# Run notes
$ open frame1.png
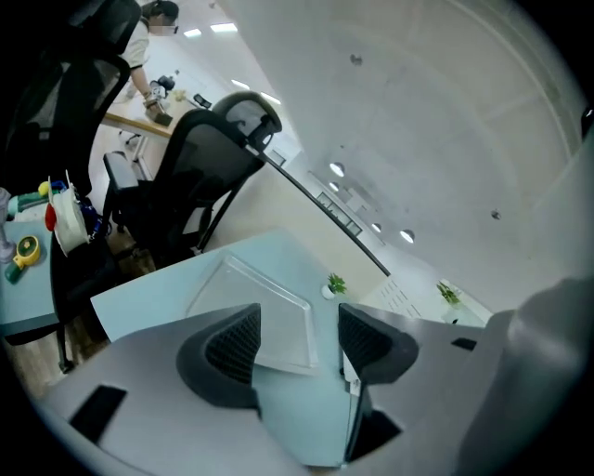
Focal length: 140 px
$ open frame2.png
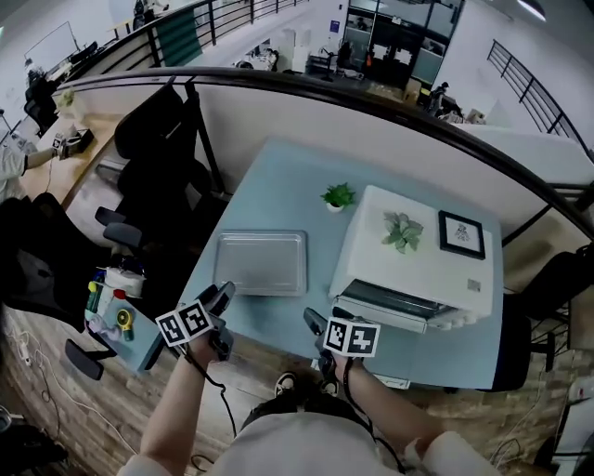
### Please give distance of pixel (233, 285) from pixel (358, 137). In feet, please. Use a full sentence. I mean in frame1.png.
A string stretched from pixel (233, 285) to pixel (358, 137) would measure 14.6 feet.

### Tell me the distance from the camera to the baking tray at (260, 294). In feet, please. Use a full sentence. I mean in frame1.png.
The camera depth at the baking tray at (260, 294) is 1.1 feet.

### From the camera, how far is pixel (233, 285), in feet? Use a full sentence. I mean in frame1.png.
The camera is separated from pixel (233, 285) by 0.9 feet.

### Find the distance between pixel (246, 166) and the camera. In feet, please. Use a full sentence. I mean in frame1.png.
The distance between the lens and pixel (246, 166) is 2.1 feet.

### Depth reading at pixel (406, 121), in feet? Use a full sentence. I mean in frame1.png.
The camera sees pixel (406, 121) at a depth of 6.2 feet.

